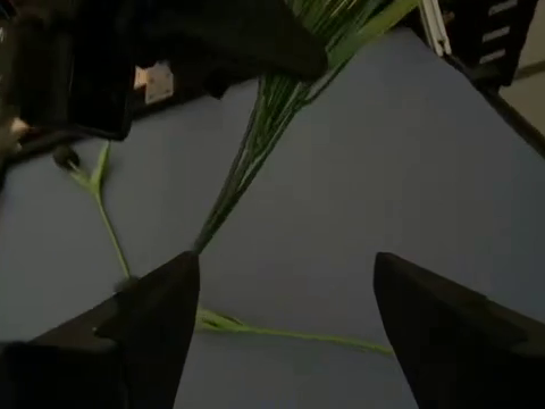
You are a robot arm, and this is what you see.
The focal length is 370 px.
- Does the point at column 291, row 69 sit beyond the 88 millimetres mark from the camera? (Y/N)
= Y.
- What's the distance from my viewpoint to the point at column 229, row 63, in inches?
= 6.3
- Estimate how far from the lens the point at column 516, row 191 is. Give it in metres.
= 0.370
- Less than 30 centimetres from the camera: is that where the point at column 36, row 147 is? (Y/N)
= N.
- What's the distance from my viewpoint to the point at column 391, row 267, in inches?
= 3.8
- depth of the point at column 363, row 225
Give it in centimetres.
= 39.0
